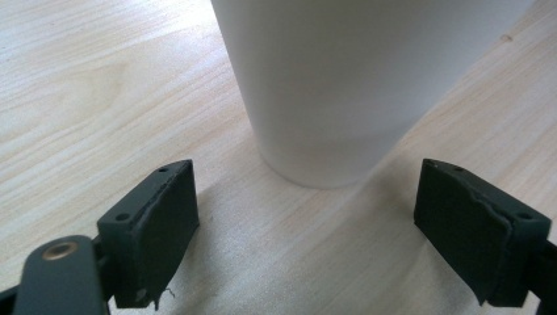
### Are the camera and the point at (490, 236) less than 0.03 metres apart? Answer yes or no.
No.

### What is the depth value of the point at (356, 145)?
0.079 metres.

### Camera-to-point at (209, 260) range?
0.099 metres.

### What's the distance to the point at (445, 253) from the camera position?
0.079 metres.

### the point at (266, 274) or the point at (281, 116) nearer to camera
The point at (281, 116).

